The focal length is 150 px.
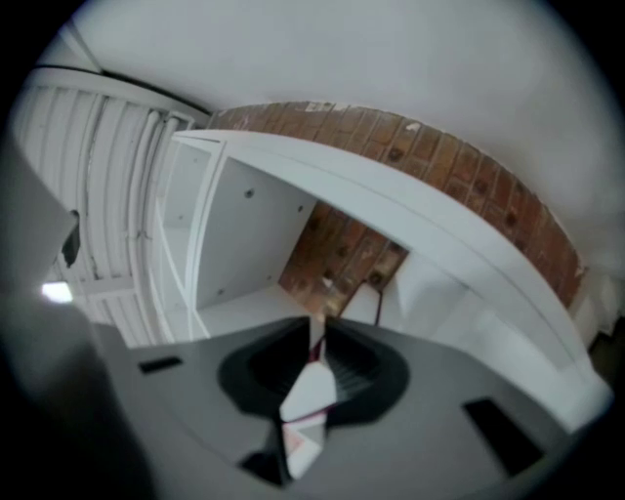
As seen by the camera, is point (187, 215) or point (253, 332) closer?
point (253, 332)

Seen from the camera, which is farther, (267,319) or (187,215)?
(187,215)

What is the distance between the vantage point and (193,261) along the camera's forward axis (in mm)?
188

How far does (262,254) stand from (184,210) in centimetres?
34.5

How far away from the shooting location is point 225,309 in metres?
0.27

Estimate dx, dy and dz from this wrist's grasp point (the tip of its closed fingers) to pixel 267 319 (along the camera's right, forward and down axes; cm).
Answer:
(-10.2, 19.9, 10.9)

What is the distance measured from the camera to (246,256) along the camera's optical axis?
0.27 meters

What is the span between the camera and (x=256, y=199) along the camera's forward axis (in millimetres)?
213

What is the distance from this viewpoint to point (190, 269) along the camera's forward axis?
195 mm

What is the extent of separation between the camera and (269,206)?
0.805ft

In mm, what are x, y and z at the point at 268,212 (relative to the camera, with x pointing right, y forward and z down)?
(-85, 252, -65)

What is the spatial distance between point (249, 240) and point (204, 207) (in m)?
0.10

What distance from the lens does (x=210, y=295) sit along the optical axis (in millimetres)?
235

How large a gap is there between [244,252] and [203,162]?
34.7cm

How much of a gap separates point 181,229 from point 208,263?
351mm

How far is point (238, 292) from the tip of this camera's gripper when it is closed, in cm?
26.3

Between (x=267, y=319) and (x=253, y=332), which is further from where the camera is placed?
(x=267, y=319)

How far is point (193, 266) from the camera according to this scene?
0.19 m

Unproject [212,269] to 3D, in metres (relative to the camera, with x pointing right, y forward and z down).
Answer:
(-0.171, 0.214, 0.034)

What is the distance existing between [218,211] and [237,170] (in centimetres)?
5.9

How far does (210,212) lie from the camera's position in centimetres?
16.2

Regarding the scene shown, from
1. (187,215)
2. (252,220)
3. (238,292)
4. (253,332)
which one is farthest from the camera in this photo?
(187,215)

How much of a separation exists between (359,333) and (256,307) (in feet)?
1.01

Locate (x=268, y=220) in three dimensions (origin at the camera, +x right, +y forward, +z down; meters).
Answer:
(-0.088, 0.264, -0.053)

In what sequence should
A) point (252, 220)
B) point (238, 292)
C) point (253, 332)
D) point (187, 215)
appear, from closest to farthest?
1. point (253, 332)
2. point (252, 220)
3. point (238, 292)
4. point (187, 215)

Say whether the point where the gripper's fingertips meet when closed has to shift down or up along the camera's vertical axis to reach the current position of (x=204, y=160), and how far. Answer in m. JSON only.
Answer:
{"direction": "up", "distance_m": 0.319}

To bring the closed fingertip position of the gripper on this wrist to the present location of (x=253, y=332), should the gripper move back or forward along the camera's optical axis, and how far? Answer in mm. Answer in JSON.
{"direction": "back", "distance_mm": 33}
